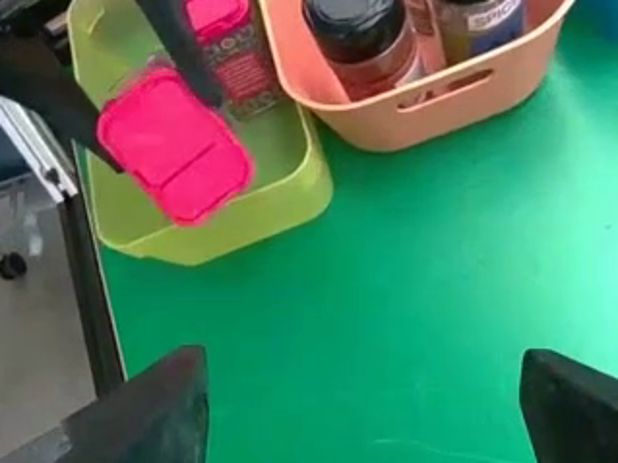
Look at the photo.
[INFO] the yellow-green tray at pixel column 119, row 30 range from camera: 0.427 m
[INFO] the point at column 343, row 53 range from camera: 0.290 m
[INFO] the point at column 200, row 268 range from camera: 0.388 m
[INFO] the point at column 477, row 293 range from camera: 0.328 m
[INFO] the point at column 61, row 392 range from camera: 1.344 m
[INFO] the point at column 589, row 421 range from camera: 0.084 m
